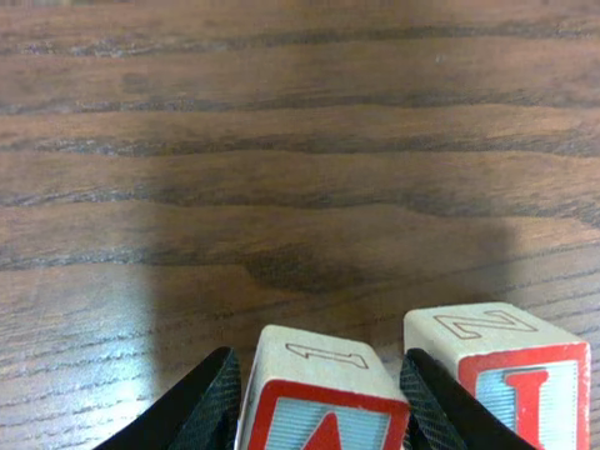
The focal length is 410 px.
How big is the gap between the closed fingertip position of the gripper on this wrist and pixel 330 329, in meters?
0.014

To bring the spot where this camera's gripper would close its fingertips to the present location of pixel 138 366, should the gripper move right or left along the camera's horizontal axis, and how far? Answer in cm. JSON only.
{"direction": "left", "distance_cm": 4.3}

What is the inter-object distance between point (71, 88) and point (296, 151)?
54 millimetres

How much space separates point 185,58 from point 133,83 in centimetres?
1.4

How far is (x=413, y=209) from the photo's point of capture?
105 mm

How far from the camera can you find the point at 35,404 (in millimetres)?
100

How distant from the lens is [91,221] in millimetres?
98

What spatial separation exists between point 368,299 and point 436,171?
38 millimetres

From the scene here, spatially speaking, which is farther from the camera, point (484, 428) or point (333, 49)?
point (333, 49)

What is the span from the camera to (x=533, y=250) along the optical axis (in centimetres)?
11.0

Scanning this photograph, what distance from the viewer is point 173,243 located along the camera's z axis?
100mm

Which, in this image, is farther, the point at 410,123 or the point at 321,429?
the point at 410,123

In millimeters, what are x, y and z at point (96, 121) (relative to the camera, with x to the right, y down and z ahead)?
(-47, -24, 96)

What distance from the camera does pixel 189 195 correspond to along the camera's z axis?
100 mm

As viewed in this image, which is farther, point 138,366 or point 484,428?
point 138,366

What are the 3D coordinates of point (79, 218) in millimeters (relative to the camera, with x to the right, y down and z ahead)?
(-52, -2, 98)

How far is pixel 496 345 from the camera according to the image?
0.261 ft

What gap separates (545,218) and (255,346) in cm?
8.6

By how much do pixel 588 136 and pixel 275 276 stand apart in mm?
94

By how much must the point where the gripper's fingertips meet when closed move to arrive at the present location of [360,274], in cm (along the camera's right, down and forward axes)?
(1.3, -2.1, 1.0)

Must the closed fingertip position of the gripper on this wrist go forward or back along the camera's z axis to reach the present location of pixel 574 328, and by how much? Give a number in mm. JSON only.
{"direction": "forward", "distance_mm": 18}

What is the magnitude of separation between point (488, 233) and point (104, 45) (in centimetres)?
10.6

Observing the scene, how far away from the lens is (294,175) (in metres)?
0.102

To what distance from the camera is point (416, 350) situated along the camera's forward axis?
0.288 feet

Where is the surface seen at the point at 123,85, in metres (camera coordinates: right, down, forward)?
(-0.041, -0.033, 0.096)
